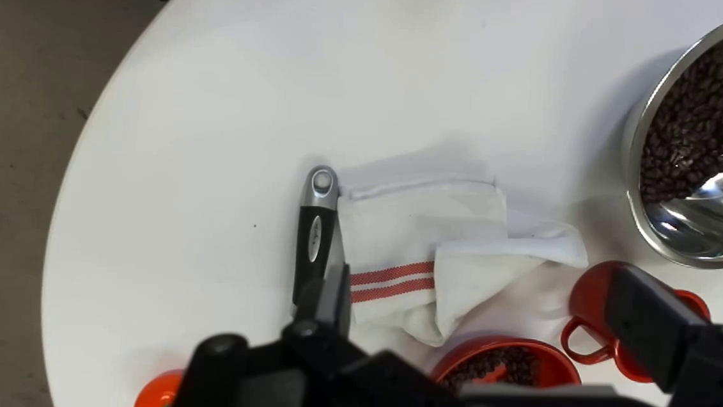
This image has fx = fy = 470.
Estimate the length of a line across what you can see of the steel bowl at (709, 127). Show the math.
Physical span ≈ 17.7 cm
Edges: (709, 32), (709, 269)
Span in pixels = 269 − 32 = 237 px
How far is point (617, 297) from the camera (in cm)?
15.5
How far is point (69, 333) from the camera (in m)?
0.406
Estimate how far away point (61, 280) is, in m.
0.390
